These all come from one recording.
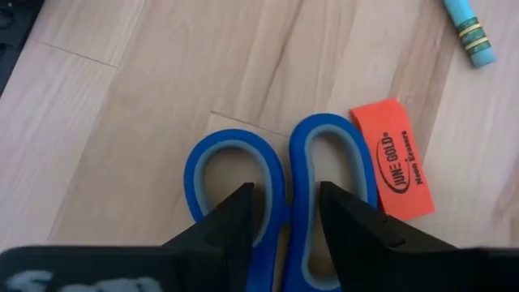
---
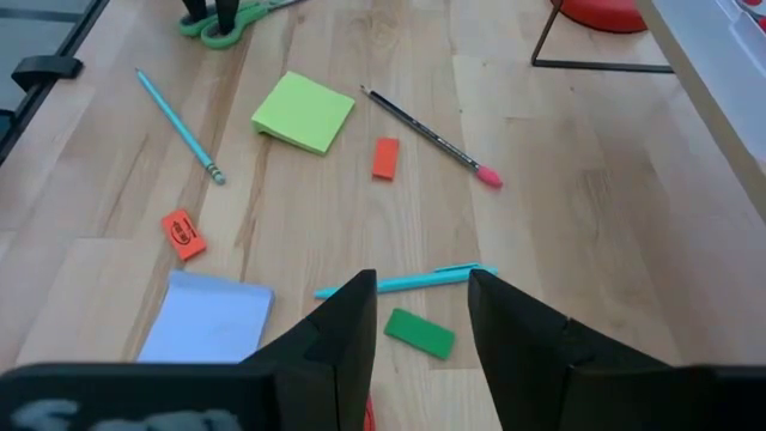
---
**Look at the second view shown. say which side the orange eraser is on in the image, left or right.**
left

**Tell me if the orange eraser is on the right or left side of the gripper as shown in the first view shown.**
right

